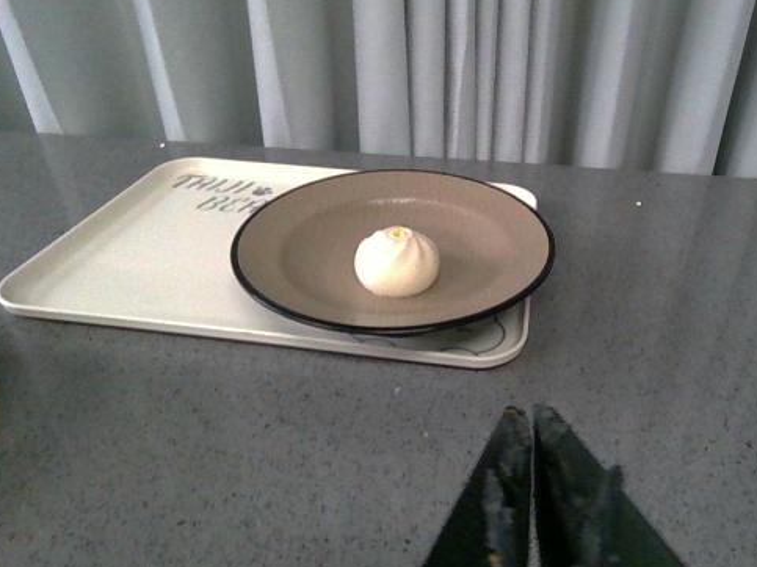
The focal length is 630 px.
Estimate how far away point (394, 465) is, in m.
0.333
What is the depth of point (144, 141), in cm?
73.0
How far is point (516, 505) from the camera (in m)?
0.075
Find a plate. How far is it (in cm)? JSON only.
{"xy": [297, 245], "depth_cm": 46.3}
